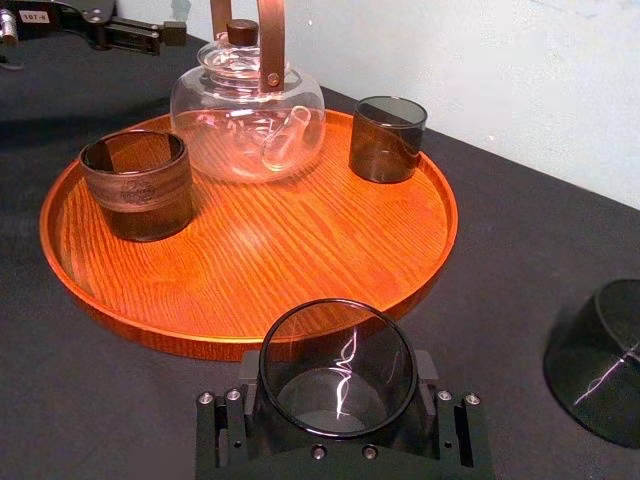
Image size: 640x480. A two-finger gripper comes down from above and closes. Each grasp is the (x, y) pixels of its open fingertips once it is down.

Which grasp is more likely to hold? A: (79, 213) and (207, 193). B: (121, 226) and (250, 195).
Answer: A

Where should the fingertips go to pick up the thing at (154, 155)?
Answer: [[76, 198], [204, 174]]

